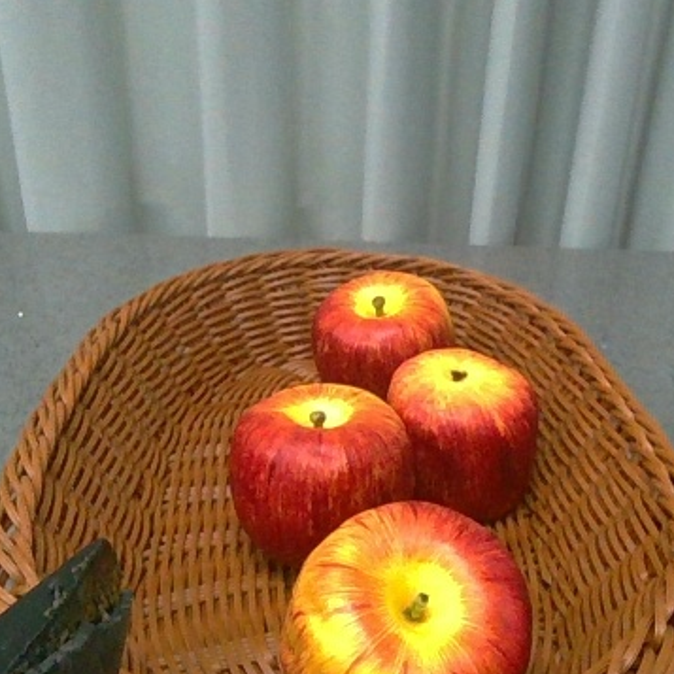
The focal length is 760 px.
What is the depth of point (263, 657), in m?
0.257
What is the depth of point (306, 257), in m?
0.447
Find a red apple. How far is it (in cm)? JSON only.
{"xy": [386, 316], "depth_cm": 35.4}
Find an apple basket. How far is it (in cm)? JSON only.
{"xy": [117, 461], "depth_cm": 32.1}
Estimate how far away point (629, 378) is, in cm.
46.7
